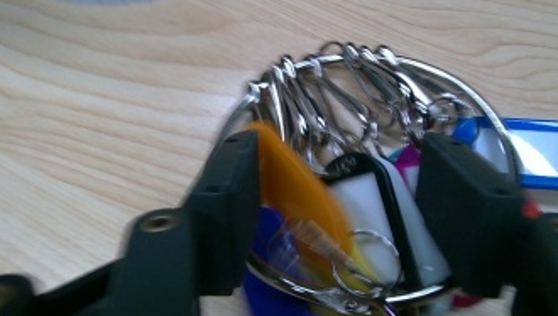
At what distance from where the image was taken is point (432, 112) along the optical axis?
4.58 inches

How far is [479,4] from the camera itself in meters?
0.14

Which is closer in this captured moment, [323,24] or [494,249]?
[494,249]

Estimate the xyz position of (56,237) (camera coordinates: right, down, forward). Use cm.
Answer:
(-7.0, 2.5, 12.2)

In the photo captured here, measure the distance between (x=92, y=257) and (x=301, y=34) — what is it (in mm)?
105

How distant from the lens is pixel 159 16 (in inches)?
6.05

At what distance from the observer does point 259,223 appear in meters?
0.09

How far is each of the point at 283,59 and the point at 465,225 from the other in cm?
9.1

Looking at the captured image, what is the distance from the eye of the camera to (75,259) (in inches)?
4.66

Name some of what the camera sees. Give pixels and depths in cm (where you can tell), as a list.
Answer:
- orange tag [293, 188]: 9.2 cm
- blue tag [543, 152]: 10.6 cm
- metal ring [374, 87]

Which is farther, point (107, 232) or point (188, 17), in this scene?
point (188, 17)

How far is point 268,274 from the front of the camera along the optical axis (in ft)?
0.32

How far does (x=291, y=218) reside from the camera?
0.303ft

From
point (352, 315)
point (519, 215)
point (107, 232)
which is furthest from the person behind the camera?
point (107, 232)

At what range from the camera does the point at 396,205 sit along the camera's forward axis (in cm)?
9.6

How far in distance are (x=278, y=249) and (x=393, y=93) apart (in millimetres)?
67

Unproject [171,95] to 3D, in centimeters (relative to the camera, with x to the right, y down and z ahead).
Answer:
(-3.9, -2.3, 13.8)

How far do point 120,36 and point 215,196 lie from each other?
4.46 inches
